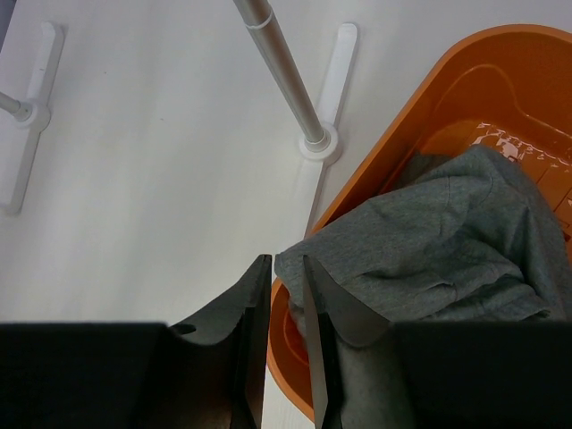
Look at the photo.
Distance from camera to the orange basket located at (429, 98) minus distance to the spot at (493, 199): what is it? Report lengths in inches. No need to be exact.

2

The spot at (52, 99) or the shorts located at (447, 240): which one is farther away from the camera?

spot at (52, 99)

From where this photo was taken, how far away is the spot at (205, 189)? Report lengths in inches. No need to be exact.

21

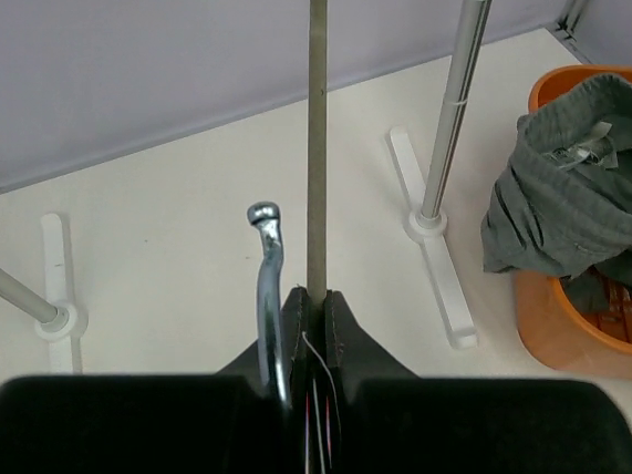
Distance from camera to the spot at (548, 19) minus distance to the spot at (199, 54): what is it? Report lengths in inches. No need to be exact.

8

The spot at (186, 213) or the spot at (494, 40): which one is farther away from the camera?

spot at (494, 40)

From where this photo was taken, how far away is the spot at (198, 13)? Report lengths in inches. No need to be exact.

25

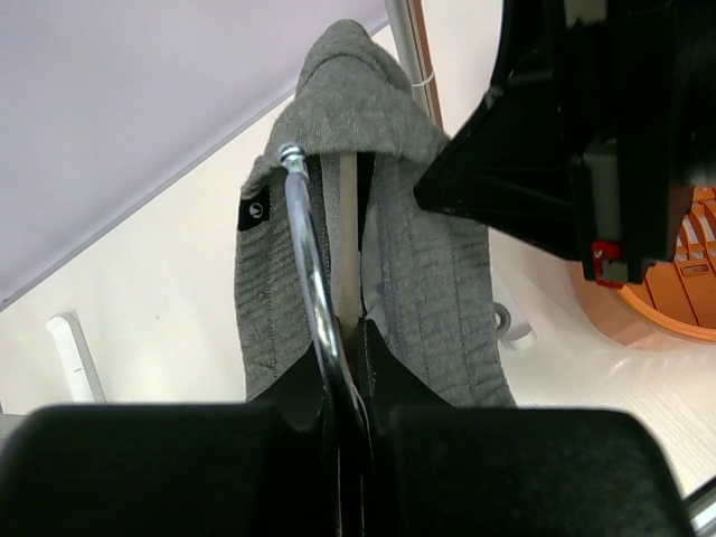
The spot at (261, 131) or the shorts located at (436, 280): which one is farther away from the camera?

spot at (261, 131)

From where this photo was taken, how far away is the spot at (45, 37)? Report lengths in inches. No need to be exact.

19

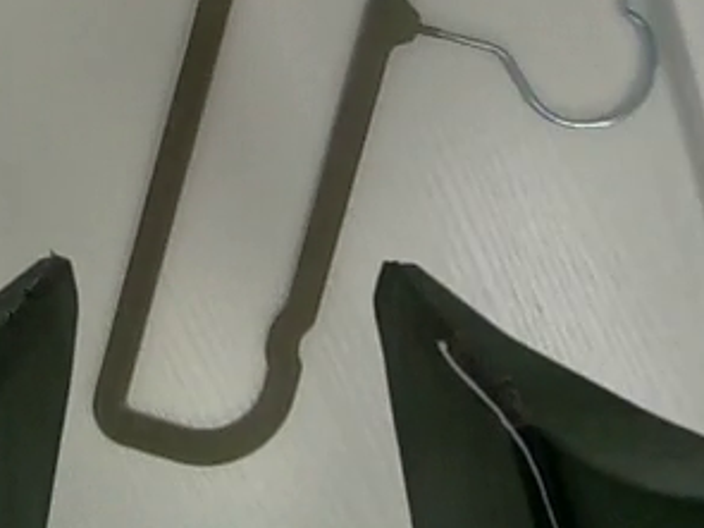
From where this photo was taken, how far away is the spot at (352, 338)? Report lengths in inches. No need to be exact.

13

